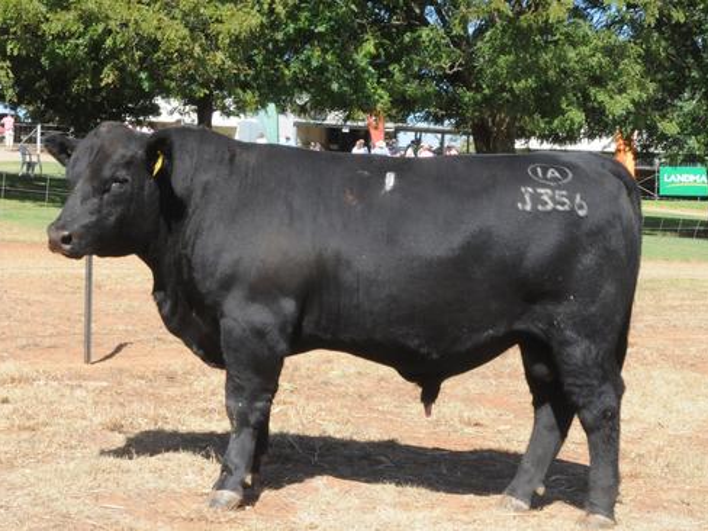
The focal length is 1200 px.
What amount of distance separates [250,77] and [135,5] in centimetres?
333

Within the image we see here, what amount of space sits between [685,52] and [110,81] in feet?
51.1

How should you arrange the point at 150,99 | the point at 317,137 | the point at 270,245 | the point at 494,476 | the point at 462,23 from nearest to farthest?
the point at 270,245 → the point at 494,476 → the point at 462,23 → the point at 150,99 → the point at 317,137

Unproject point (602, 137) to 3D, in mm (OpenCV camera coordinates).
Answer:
(6932, -3578, 33565)

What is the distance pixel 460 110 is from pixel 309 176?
24180 millimetres

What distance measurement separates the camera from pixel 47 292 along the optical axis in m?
13.7

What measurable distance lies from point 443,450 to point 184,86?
21485 mm

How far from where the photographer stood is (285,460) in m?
7.00

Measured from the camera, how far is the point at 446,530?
5.73 m

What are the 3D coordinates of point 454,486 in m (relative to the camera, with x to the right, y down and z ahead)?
(0.56, 1.22, 6.64)

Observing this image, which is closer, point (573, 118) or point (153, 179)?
point (153, 179)

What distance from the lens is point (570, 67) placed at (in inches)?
1059

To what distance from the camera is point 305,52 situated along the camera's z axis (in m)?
28.3

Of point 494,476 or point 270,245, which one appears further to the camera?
point 494,476

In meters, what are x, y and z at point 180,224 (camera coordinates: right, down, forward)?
(-0.88, -0.21, 6.08)

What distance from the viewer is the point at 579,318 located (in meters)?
5.85

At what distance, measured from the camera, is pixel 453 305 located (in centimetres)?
591

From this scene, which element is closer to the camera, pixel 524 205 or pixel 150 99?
pixel 524 205

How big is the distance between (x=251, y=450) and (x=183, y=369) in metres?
3.61

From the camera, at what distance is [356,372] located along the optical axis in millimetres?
9823

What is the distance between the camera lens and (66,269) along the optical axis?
15842 mm

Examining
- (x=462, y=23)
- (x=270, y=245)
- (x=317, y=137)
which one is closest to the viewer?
(x=270, y=245)

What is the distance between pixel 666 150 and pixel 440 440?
25.4 m
